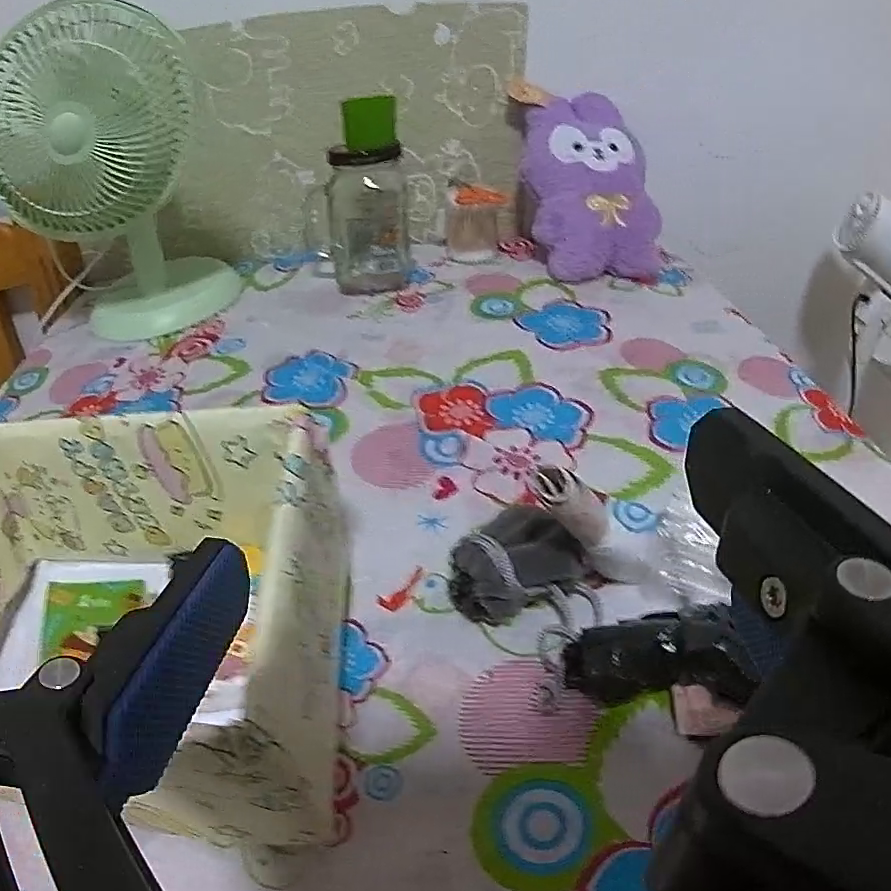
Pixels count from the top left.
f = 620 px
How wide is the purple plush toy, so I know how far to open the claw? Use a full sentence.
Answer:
A gripper closing on the purple plush toy needs an opening of about 11.9 centimeters.
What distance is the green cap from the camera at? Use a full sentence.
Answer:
From the lens, the green cap is about 52.1 centimeters away.
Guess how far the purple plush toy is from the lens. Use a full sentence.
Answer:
The purple plush toy has a depth from the camera of 59.8 centimeters.
